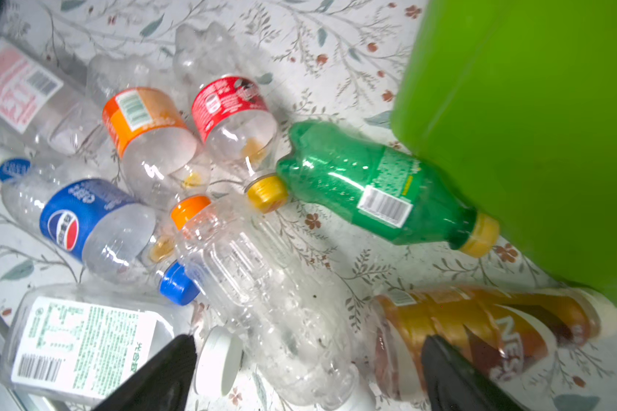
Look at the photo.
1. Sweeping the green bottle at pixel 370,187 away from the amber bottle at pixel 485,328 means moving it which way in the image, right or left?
left
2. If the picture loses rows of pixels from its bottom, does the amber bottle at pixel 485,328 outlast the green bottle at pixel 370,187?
no
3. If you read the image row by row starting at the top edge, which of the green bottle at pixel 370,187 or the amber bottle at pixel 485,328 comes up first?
the green bottle
